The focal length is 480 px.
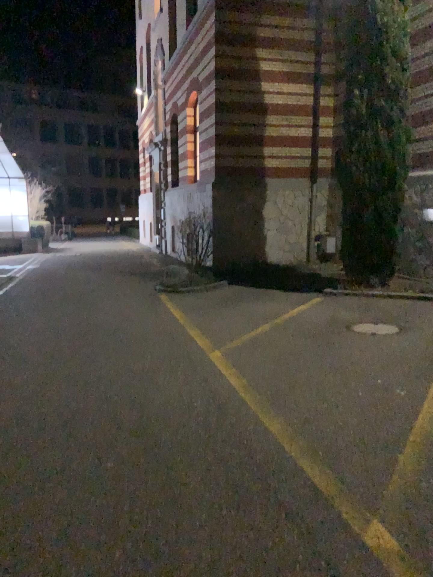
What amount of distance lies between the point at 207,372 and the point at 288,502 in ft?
7.19

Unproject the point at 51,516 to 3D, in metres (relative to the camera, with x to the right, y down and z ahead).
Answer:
(-0.85, 1.22, 2.50)

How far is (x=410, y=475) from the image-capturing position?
2.78 meters

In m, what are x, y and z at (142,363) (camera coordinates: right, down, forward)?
(-0.76, 0.83, 4.97)

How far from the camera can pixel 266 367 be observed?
4.78 meters

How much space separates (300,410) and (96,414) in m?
1.59

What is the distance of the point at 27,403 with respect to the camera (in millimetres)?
4016

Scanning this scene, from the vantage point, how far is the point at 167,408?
386 cm

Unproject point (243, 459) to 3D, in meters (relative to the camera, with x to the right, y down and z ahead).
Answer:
(0.18, 1.12, 3.03)

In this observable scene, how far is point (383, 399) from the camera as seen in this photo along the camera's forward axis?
3900 mm

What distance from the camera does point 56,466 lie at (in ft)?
9.82

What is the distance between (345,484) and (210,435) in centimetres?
103

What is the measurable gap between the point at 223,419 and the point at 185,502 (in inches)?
42.6

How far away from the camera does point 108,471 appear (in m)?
2.93

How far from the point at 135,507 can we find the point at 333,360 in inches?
114

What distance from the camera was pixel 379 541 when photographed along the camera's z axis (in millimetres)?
2227

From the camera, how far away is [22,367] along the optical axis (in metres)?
4.90
